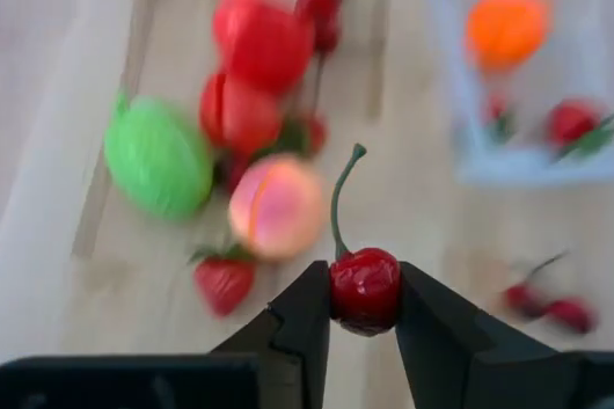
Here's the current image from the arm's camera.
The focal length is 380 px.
Determine the bigger item in real life: the green fruit at x=159, y=156 or the strawberry at x=224, y=284. green fruit
in this photo, which way does the red cherry have to slide to end up at the green fruit at x=159, y=156: right or left? left
which direction does the red cherry need to be dragged to reach the strawberry at x=224, y=284, right or left? left
The strawberry at x=224, y=284 remains still. In the picture, must the green fruit at x=159, y=156 travel down or up to get to it? down
How does the strawberry at x=224, y=284 compare with the red cherry in distance from the camera? Answer farther or closer. farther
Where is the green fruit at x=159, y=156 vertically in the frame compared to the red cherry, up or down? up
